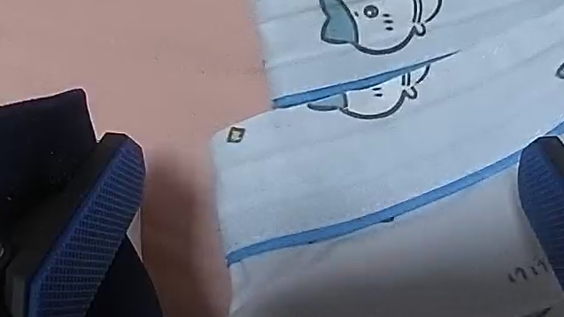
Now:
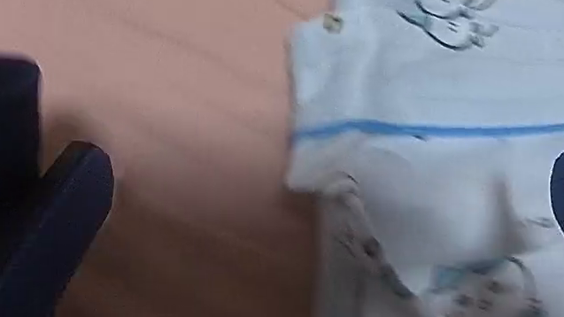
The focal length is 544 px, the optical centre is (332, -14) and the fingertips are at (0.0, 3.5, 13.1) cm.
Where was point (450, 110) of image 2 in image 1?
[412, 176]
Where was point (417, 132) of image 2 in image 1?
[382, 216]
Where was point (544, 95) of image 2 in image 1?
[522, 106]
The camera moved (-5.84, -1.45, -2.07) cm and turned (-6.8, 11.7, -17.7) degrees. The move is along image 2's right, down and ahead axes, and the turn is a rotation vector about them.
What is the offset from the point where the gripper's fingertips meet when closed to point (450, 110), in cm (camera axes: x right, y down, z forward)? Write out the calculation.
Match in image 1: (412, 176)
Lens distortion: small
Corrected for the turn = (412, 176) rotated by (6.8, -11.7, 17.7) degrees = (251, 105)
Disparity in x = 251 − 450 = -199 px
Pixels from centre = 251 − 332 = -81 px
Depth = (focal length × move right − pixels from centre × move ahead) ÷ disparity = (544 × (-5.84) − (-81) × (-2.07)) ÷ (-199) = (-3176.96 − 167.67) ÷ (-199) = -3344.63 ÷ (-199) = 16.8 cm
Right of the camera ≈ 3.8 cm
Down from the camera ≈ 4.0 cm
From the fingertips = (right, down, depth) − fingertips = (3.8, 4.0, 16.8) − (0.0, 3.5, 13.1) = (3.8, 0.5, 3.7) cm
Is that point where the fingertips would close? no
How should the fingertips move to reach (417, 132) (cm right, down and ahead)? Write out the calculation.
Match in image 1: (382, 216)
Lens distortion: noticeable, but triangulation still works here
Corrected for the turn = (382, 216) rotated by (6.8, -11.7, 17.7) degrees = (212, 134)
Disparity in x = 212 − 417 = -205 px
Pixels from centre = 212 − 332 = -120 px
Depth = (focal length × move right − pixels from centre × move ahead) ÷ disparity = (544 × (-5.84) − (-120) × (-2.07)) ÷ (-205) = (-3176.96 − 248.4) ÷ (-205) = -3425.36 ÷ (-205) = 16.7 cm
Right of the camera = (x − centre x) × depth ÷ focal length = (417 − 332) × 16.7 ÷ 544 = 2.6 cm
Down from the camera = (y − centre y) × depth ÷ focal length = (132 − (-14)) × 16.7 ÷ 544 = 4.5 cm
From the fingertips = (right, down, depth) − fingertips = (2.6, 4.5, 16.7) − (0.0, 3.5, 13.1) = (2.6, 1.0, 3.6) cm
Is that point where the fingertips would close? no
